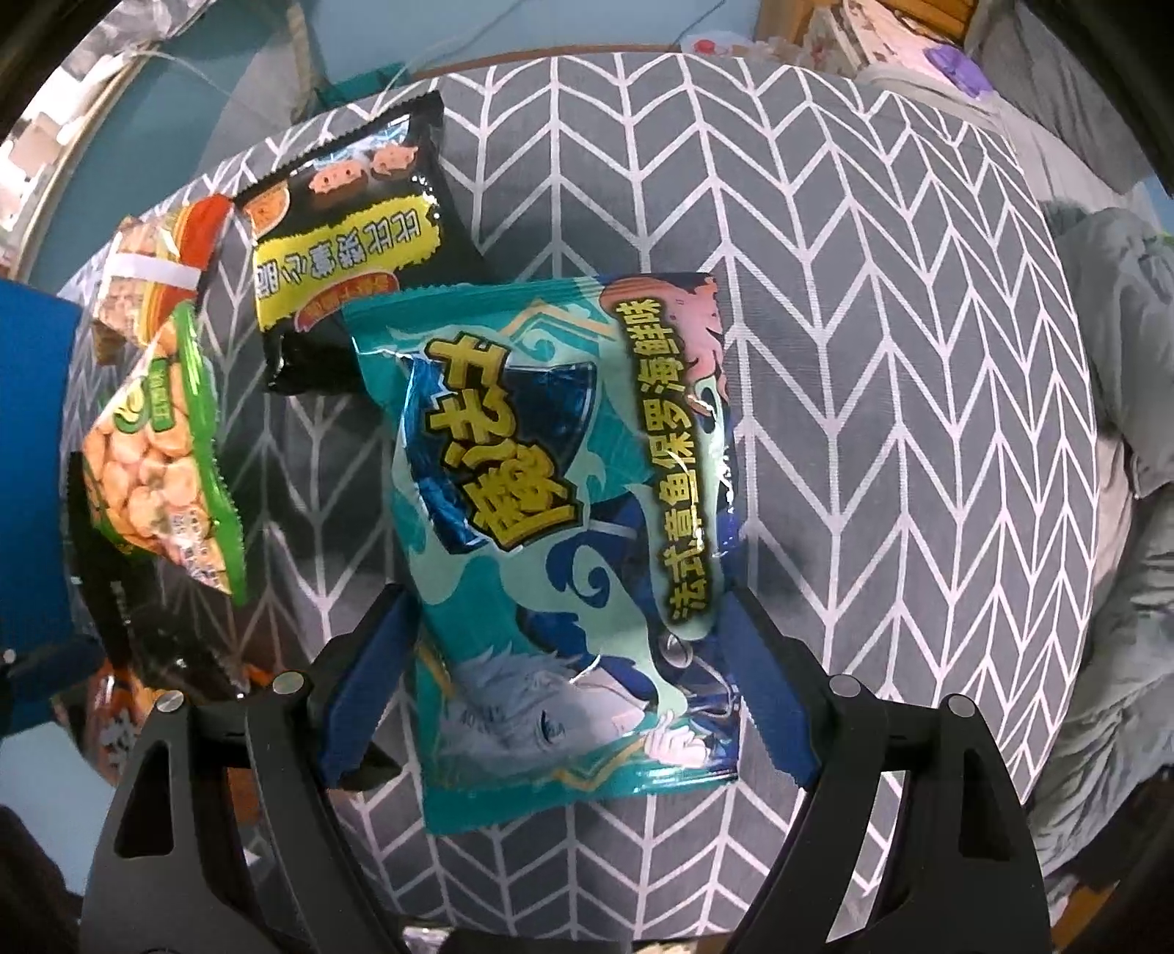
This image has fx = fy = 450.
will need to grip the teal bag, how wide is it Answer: About 7.8 cm.
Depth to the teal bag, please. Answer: About 10.0 cm.
